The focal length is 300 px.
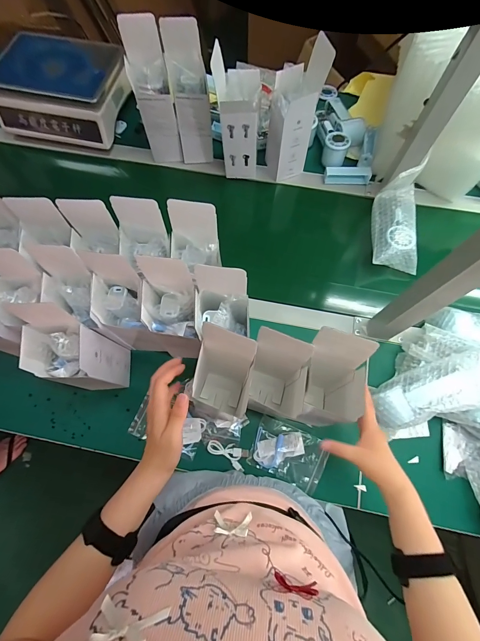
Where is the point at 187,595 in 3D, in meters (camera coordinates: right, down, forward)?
(-0.036, 0.187, 0.205)

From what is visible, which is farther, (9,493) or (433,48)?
(9,493)

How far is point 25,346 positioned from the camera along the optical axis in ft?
1.313

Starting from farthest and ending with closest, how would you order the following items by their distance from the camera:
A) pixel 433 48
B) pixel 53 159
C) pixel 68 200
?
pixel 53 159 → pixel 433 48 → pixel 68 200

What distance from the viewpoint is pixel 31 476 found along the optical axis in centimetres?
142.9

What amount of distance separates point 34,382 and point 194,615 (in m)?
0.515

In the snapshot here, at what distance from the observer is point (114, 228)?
0.443 m

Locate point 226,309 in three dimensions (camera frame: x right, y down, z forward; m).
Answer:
(-0.019, -0.015, 0.424)

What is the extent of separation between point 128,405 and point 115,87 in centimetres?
71.6

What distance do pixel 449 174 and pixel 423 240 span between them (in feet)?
0.521

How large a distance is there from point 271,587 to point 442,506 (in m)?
0.439

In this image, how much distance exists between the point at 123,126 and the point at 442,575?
3.377 feet

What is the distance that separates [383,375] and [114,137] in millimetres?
812

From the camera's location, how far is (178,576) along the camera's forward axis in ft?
0.724

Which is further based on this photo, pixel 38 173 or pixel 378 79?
pixel 38 173

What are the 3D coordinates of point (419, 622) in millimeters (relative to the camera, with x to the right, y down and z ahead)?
(190, 320, 320)

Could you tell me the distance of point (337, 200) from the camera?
2.960 feet

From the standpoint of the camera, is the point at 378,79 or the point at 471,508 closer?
the point at 471,508

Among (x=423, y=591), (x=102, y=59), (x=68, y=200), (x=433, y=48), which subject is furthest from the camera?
(x=102, y=59)

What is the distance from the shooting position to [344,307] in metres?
0.639

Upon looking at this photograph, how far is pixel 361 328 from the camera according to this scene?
603 millimetres

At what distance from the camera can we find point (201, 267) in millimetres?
392

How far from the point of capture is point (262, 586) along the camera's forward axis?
220mm
